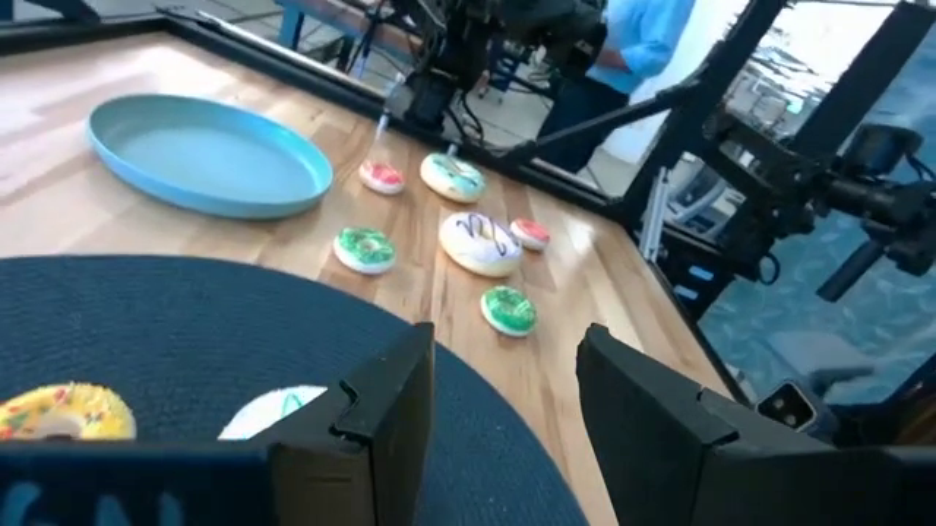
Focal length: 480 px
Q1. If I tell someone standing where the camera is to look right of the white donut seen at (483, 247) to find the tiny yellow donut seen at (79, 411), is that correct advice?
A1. no

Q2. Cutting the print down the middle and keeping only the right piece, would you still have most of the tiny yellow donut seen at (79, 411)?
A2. no

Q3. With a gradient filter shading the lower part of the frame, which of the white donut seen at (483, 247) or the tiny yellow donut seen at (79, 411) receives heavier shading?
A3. the tiny yellow donut

